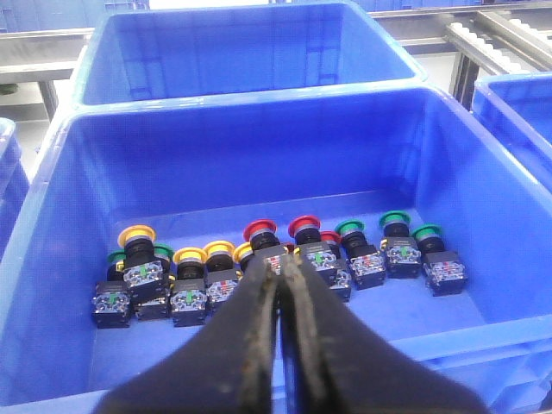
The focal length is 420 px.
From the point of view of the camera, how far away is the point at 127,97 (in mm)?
726

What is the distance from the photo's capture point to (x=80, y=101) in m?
0.479

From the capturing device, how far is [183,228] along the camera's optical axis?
53.7cm

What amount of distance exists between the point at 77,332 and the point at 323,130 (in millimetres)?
335

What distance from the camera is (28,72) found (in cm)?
101.2

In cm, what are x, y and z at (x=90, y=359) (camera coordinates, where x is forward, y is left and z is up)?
(40.7, 17.7, -16.4)

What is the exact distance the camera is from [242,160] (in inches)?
20.49

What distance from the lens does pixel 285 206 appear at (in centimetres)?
57.0

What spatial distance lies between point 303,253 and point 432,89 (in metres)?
0.245

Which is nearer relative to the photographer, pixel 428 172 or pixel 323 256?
pixel 323 256

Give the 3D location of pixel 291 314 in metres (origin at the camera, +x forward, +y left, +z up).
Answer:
(0.091, -0.003, -0.027)

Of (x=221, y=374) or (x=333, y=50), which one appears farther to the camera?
(x=333, y=50)

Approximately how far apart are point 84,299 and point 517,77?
54.5 centimetres

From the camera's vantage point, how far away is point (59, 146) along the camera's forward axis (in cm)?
40.7

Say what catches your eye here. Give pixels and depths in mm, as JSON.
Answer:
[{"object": "supply crate", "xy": [251, 172], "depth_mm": 535}]

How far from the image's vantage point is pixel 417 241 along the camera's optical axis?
49.1 cm

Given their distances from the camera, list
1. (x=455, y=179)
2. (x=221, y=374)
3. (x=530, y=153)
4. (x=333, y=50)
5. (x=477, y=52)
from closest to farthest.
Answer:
(x=221, y=374) < (x=530, y=153) < (x=455, y=179) < (x=333, y=50) < (x=477, y=52)

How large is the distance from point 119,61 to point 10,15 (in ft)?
2.855
